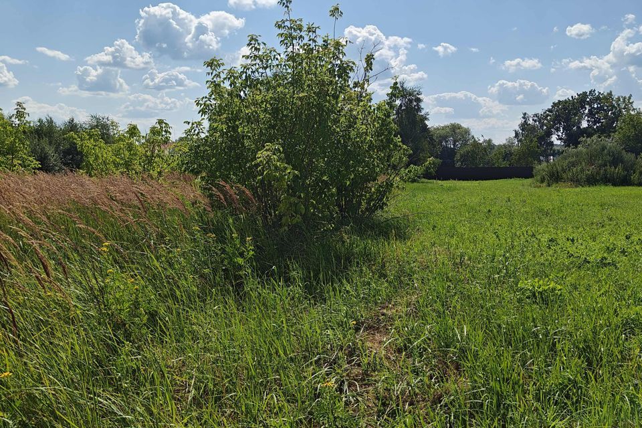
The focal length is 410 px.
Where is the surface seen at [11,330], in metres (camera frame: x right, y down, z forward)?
(-2.51, 0.95, 3.31)

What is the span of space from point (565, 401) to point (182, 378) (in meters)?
2.52

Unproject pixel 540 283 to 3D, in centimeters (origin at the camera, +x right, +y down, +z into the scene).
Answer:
(208, 66, 388)

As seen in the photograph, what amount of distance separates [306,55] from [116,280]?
4167 millimetres

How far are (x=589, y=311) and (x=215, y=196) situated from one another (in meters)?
4.86

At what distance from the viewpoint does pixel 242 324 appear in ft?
11.5

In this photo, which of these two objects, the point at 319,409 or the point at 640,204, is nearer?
the point at 319,409

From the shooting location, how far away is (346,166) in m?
6.30

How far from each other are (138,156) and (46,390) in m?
8.80

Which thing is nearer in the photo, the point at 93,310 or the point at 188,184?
the point at 93,310

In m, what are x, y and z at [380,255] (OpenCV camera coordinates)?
(0.77, 0.54, 5.23)

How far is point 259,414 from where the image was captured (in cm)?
252

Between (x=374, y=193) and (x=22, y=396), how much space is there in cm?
576

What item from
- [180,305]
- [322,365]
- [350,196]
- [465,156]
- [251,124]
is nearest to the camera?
[322,365]

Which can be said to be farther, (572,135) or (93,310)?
(572,135)

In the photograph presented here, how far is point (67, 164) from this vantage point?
2758 centimetres

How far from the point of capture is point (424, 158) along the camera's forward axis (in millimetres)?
8828

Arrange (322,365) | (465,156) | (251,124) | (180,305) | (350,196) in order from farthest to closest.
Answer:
1. (465,156)
2. (350,196)
3. (251,124)
4. (180,305)
5. (322,365)

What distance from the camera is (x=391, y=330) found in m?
3.43

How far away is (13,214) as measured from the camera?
393 cm

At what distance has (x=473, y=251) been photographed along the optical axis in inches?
208

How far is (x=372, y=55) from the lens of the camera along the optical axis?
7309 millimetres

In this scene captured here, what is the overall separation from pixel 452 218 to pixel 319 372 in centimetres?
657
